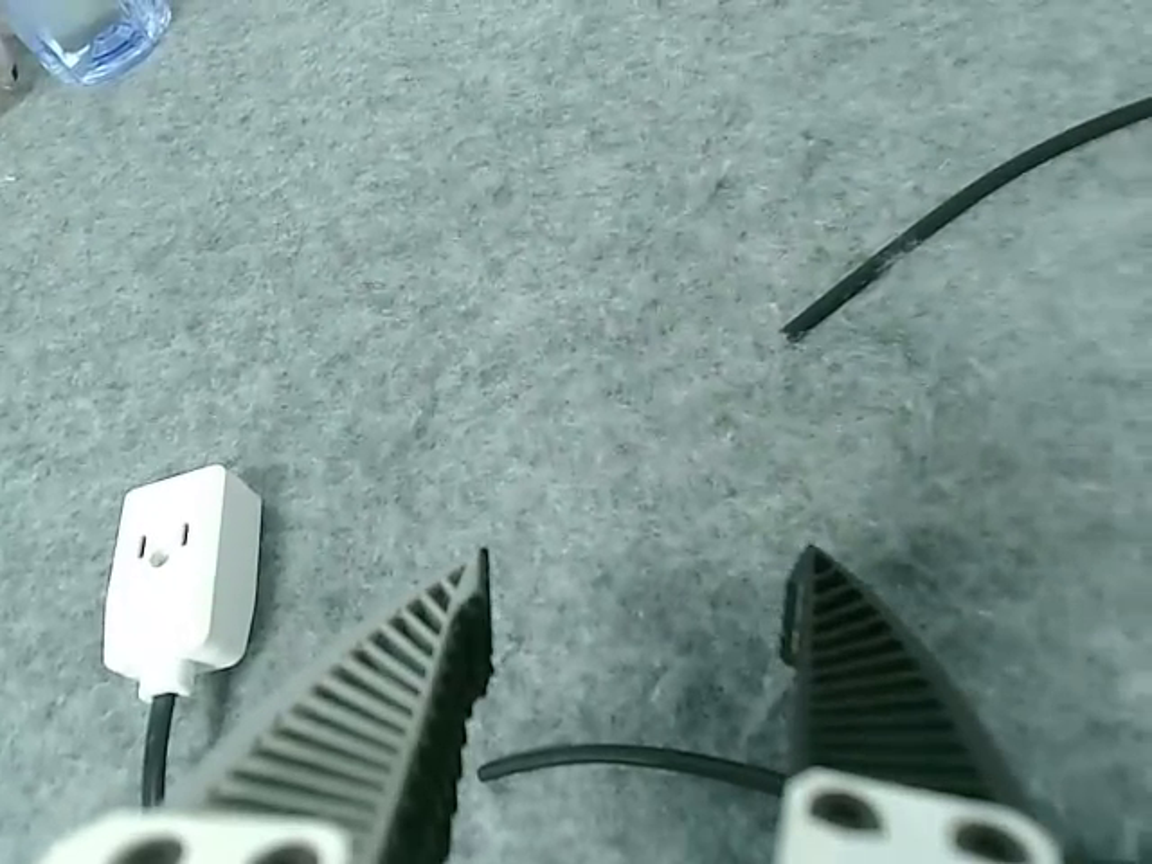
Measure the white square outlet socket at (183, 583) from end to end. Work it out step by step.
True span ≈ 5.1 cm
Edge pixels: (166, 701), (200, 468)
Span in the image = √((200 − 166)² + (701 − 468)²) = 235 px
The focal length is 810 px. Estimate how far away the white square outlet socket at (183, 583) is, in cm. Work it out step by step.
Distance from the camera = focal length × true span / span in the image = 810 × 5.1 / 235 = 17.6 cm
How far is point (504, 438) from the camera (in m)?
0.193
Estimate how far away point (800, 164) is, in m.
0.206
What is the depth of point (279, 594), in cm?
18.9
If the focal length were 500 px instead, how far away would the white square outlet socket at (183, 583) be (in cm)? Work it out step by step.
Distance from the camera = focal length × true span / span in the image = 500 × 5.1 / 235 = 10.9 cm
